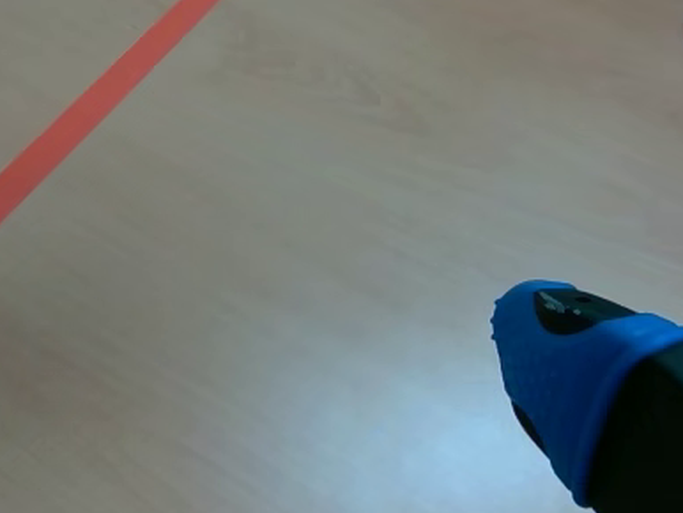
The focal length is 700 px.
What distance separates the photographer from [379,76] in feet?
1.410

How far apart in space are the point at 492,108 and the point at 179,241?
0.210 m

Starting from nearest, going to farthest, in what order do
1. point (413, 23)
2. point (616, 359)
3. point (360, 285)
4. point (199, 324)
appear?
1. point (616, 359)
2. point (199, 324)
3. point (360, 285)
4. point (413, 23)

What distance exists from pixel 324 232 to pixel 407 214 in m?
0.048

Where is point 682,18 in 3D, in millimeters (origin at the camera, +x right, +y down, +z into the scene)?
(238, -167, 514)

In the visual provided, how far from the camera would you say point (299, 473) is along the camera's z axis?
292mm

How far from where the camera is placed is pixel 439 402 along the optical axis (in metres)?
0.322

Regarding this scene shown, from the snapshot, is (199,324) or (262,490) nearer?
(262,490)

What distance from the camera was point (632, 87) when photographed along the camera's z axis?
0.465m

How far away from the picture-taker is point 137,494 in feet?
0.899

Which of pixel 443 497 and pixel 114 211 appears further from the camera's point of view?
pixel 114 211

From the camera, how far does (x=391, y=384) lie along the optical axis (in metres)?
0.322

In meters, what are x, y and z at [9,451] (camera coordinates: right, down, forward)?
(-0.138, 0.081, 0.272)

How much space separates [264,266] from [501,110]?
186mm

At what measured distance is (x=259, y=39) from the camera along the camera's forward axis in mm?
430

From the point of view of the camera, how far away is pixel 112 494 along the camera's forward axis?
0.272 metres

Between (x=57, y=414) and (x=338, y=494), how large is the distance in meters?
0.125

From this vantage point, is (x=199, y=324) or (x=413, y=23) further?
(x=413, y=23)

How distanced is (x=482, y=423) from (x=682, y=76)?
0.297 metres

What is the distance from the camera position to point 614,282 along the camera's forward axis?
0.377m

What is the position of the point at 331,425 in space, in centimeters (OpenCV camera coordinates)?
(-0.5, 7.5, 30.6)

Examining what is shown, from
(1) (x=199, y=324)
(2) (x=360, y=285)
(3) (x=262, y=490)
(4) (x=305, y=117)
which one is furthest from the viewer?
(4) (x=305, y=117)

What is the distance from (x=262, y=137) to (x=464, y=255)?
0.420 feet
